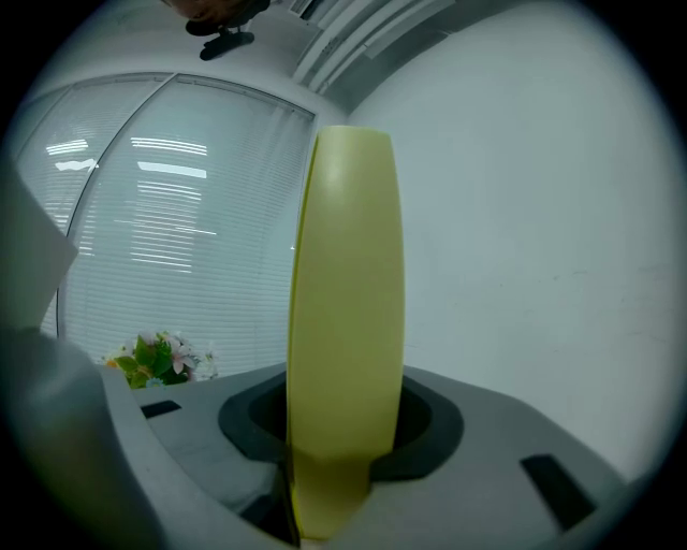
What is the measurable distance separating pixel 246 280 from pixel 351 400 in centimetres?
72.9

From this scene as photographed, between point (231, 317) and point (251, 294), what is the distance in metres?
0.131

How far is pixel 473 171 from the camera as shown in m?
0.395

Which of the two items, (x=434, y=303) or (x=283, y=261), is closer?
(x=434, y=303)

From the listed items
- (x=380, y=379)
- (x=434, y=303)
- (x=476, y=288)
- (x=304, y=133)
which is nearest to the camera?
(x=380, y=379)

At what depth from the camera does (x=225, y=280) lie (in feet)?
1.964

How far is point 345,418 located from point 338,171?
12.5cm

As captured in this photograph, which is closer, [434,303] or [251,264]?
[434,303]

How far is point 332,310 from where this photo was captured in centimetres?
6.8

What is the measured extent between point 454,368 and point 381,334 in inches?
19.91

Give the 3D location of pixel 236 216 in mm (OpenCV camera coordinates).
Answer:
(-493, -272, 639)

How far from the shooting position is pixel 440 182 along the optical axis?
0.495 meters

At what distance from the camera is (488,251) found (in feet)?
1.186

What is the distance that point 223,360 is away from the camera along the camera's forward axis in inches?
21.68

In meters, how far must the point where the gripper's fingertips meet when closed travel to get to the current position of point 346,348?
0.047

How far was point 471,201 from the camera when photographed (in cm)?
40.6

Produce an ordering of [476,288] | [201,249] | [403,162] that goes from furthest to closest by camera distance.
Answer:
[403,162] > [201,249] > [476,288]

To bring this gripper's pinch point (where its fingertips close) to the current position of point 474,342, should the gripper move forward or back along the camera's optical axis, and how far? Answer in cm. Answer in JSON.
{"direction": "forward", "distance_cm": 25.1}

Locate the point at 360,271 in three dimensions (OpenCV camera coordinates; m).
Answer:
(0.007, -0.002, 0.071)

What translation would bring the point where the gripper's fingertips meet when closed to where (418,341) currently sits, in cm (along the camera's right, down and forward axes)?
(25.6, 16.8, 39.2)

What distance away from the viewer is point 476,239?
0.394 meters

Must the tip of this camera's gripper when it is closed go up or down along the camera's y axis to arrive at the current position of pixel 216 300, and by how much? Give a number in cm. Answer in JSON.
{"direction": "down", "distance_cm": 4.9}

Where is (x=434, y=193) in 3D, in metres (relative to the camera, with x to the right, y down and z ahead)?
(0.330, -0.301, 0.515)

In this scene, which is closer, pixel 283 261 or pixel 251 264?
pixel 251 264

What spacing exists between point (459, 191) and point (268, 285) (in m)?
0.840

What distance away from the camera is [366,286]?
2.77 inches

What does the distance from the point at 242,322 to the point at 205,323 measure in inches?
6.06
